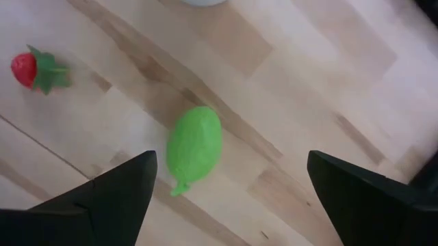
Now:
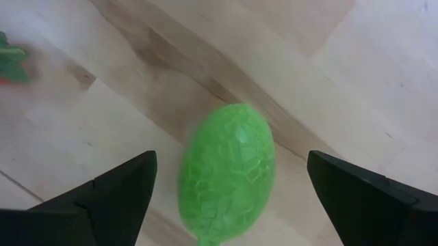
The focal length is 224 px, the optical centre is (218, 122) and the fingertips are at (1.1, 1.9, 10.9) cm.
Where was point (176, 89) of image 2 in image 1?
[165, 95]
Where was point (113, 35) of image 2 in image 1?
[124, 58]
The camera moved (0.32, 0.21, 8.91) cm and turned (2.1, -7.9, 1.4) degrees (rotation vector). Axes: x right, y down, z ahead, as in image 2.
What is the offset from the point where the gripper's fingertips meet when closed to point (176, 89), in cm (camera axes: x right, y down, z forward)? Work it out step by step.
Same point in image 1: (165, 95)
Lens distortion: small
Corrected for the turn = (165, 95) rotated by (-2.1, 7.9, -1.4) degrees = (196, 105)
Parallax in x = 196 - 176 = 20 px
Pixels from centre = 196 - 218 = -22 px
Depth = (focal length × move right - pixels from centre × move ahead) / parallax = (224 × 0.32 - (-22) × 8.91) / 20 = (71.68 - (-196.02)) / 20 = 267.7 / 20 = 13.4 cm
Right of the camera = (x - centre x) × depth / focal length = (176 - 218) × 13.4 / 224 = -2.5 cm
Down from the camera = (y - centre y) × depth / focal length = (89 - 122) × 13.4 / 224 = -2.0 cm
Offset = (right, down, depth) - fingertips = (-2.5, -2.0, 13.4) - (1.1, 1.9, 10.9) = (-3.6, -3.9, 2.5) cm
If I closed now, would that point be between the fingertips? no
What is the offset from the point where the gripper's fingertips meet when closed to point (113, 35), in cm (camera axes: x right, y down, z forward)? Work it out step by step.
Same point in image 1: (124, 58)
Lens distortion: small
Corrected for the turn = (124, 58) rotated by (-2.1, 7.9, -1.4) degrees = (158, 71)
Parallax in x = 158 - 113 = 45 px
Pixels from centre = 158 - 218 = -60 px
Depth = (focal length × move right - pixels from centre × move ahead) / parallax = (224 × 0.32 - (-60) × 8.91) / 45 = (71.68 - (-534.6)) / 45 = 606.28 / 45 = 13.5 cm
Right of the camera ≈ -6.4 cm
Down from the camera ≈ -5.4 cm
Offset = (right, down, depth) - fingertips = (-6.4, -5.4, 13.5) - (1.1, 1.9, 10.9) = (-7.5, -7.3, 2.6) cm
If I closed now, would that point be between the fingertips? no
